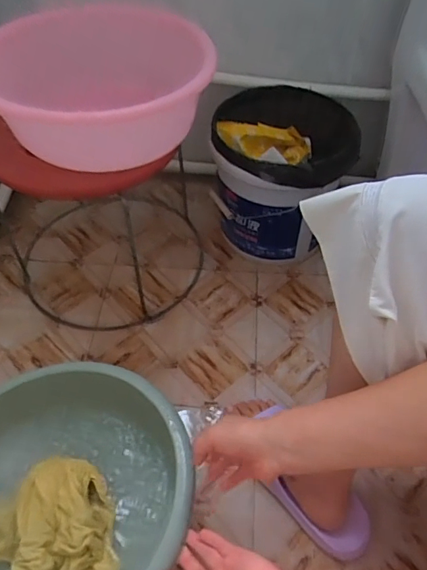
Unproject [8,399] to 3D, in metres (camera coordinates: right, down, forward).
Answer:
(-0.277, 0.154, 0.626)

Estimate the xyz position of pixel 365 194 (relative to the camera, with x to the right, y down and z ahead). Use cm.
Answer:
(14.3, -8.5, 41.9)

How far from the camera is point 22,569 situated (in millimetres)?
537

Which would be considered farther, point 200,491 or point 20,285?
point 20,285

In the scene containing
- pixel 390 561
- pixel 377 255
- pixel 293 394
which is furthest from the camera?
pixel 293 394

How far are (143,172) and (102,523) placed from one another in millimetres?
473

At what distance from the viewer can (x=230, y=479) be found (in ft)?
1.752

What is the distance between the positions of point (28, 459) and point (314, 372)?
18.17 inches

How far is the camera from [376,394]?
40.6cm

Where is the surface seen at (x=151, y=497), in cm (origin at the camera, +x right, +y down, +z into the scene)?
(-8.2, 28.2, 60.9)

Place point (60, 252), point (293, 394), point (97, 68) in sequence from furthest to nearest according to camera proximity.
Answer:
1. point (60, 252)
2. point (97, 68)
3. point (293, 394)

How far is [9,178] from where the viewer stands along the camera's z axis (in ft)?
2.133

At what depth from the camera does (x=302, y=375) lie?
78.0 cm

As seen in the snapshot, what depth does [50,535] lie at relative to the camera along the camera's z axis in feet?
1.828

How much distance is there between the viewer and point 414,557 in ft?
1.993

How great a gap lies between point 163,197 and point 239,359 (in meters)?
0.460

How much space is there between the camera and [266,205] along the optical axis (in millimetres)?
800

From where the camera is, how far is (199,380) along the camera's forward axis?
2.529 feet

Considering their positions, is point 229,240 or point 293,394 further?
point 229,240

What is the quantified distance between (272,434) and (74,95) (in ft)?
2.497

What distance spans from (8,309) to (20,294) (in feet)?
0.113

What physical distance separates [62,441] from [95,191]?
35.9 cm

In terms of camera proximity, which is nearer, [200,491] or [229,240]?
[200,491]
